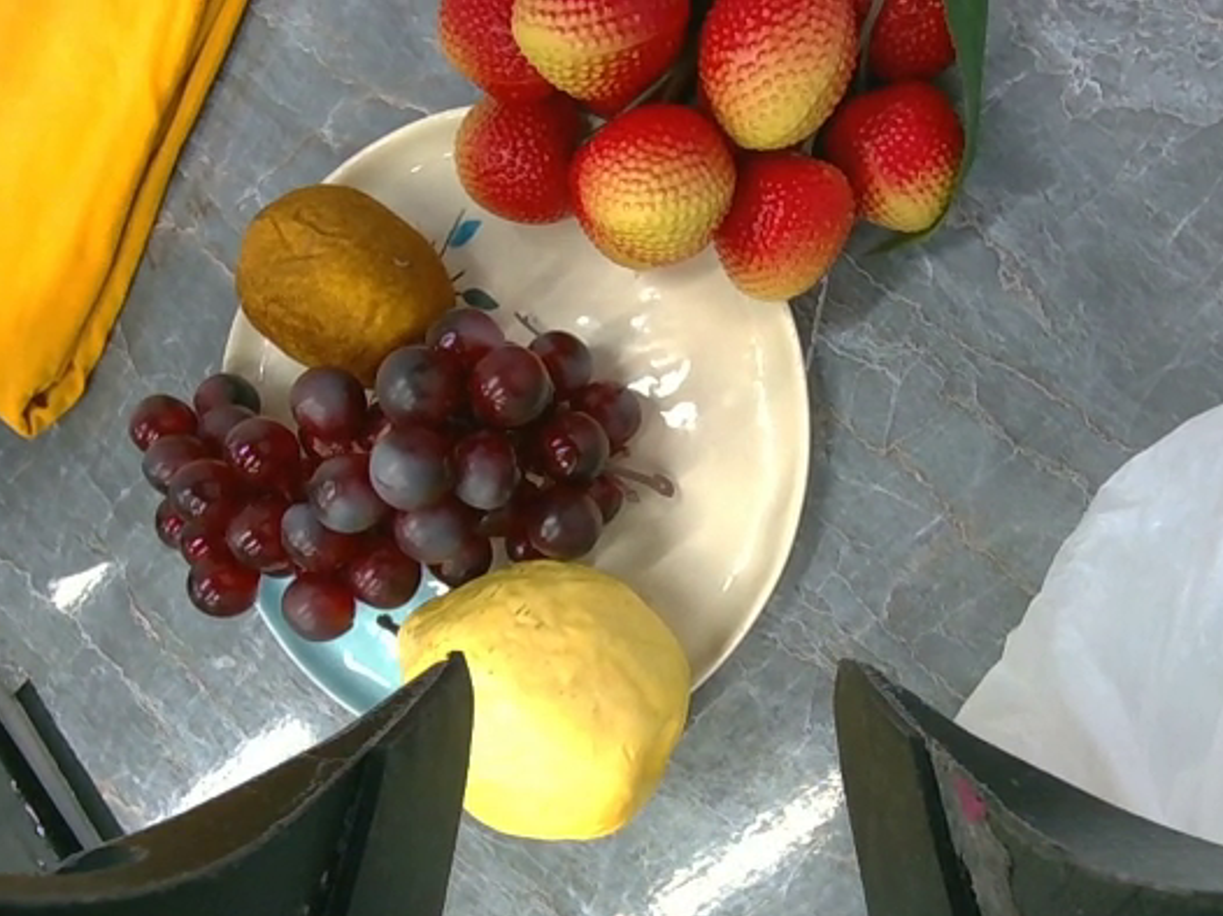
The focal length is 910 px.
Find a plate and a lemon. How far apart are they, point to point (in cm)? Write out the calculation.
Plate: pixel (712, 363), depth ≈ 27.4 cm
Lemon: pixel (580, 670), depth ≈ 22.8 cm
Gap across the image ≈ 9.4 cm
Depth gap = 27.4 - 22.8 = 4.6 cm
Total distance = sqrt(gap across the image^2 + depth gap^2) = sqrt(9.4^2 + 4.6^2) = 10.5 cm
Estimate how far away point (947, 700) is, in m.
0.269
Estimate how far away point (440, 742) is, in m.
0.127
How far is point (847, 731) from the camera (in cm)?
14.1
